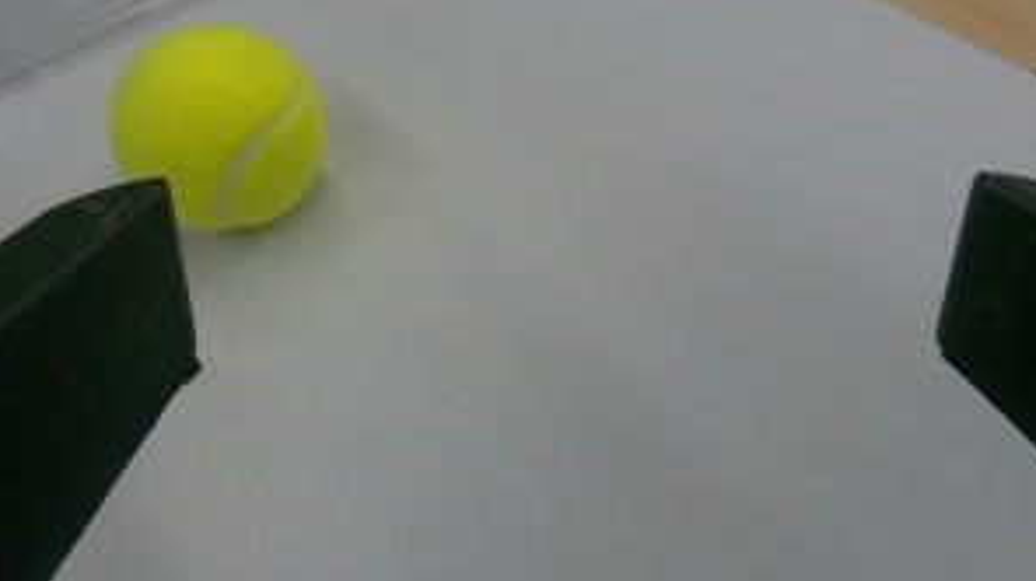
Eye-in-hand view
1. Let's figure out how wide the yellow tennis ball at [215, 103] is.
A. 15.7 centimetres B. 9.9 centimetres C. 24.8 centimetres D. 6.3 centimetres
D.
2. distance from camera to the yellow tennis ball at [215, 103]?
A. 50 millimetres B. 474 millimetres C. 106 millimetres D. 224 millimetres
D.
